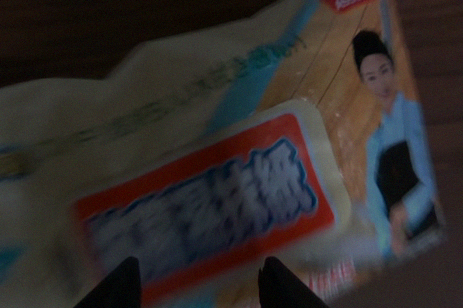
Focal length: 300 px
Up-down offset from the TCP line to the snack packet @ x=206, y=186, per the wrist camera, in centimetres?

up 2.1 centimeters

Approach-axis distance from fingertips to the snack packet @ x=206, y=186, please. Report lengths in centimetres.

about 2.0 centimeters

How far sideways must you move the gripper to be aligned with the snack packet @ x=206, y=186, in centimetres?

right 0.4 centimeters

